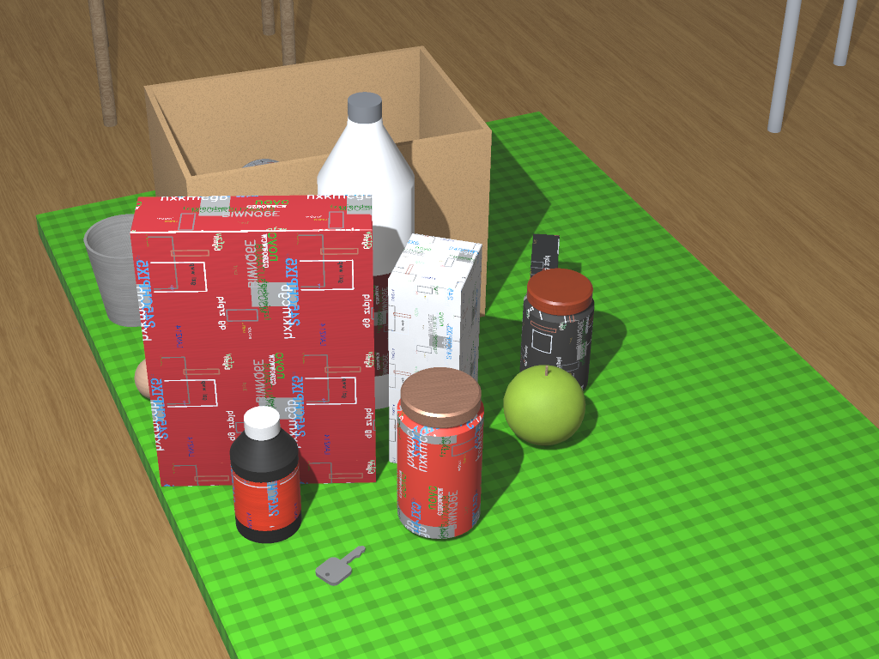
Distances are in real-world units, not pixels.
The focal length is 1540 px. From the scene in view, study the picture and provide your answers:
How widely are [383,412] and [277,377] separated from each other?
0.184 metres

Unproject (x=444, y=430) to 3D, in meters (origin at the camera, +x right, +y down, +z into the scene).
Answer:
(0.004, 0.083, 1.273)

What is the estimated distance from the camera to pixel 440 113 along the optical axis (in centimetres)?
161.5

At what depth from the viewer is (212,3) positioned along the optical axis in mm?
3719

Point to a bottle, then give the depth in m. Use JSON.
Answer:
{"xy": [265, 479], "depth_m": 1.297}

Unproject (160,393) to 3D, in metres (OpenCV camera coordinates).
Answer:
(-0.242, 0.055, 1.336)

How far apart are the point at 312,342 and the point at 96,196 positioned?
1.781 meters

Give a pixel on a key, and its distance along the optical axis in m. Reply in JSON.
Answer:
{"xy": [338, 567], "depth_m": 1.312}

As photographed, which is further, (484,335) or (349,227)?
(484,335)

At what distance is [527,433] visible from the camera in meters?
1.422

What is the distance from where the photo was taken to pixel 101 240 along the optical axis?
1597 millimetres

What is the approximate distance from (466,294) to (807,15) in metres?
2.636

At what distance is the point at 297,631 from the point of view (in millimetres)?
1257

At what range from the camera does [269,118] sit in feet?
5.336

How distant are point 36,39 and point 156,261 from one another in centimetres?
247.2

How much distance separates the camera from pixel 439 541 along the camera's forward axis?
1345 mm

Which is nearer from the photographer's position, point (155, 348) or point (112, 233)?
point (155, 348)

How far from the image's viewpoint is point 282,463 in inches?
51.11

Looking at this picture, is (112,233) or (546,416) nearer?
(546,416)
